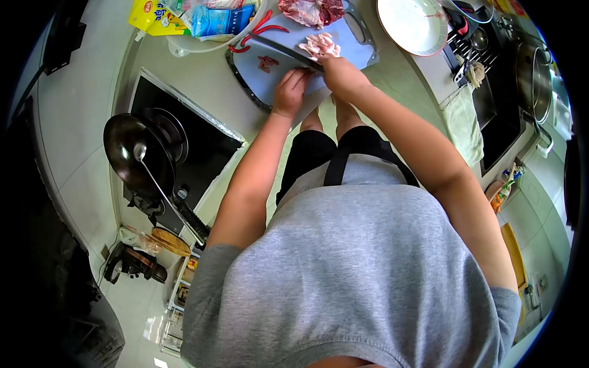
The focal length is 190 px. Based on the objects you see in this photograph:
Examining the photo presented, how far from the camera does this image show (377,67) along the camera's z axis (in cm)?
94.1

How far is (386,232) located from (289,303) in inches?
4.58

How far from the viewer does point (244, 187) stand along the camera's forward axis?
350 millimetres

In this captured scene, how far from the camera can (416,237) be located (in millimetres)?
145

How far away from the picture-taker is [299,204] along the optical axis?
0.22 meters

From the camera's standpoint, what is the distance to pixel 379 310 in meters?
0.12

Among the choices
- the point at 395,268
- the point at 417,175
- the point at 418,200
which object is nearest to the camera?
the point at 395,268

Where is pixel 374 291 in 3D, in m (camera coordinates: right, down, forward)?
(0.073, 0.094, 0.132)

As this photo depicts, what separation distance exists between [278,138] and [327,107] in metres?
0.96

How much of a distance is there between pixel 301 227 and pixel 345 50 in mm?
413

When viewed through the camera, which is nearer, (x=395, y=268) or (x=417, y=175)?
(x=395, y=268)

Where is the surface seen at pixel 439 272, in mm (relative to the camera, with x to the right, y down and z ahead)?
(133, 81, 115)

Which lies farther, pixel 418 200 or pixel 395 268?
pixel 418 200

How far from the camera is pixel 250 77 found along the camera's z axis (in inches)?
16.05

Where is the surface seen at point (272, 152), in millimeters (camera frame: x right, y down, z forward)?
(-38, -62, 390)

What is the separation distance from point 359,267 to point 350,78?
0.987ft

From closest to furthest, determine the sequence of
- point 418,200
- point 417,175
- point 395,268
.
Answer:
point 395,268, point 418,200, point 417,175

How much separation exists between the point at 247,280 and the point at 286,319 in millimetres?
55

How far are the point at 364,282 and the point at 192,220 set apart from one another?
480 millimetres

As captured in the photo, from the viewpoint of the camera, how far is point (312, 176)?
35.8 centimetres

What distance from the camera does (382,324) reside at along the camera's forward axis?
0.11 meters

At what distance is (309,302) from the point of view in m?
0.14
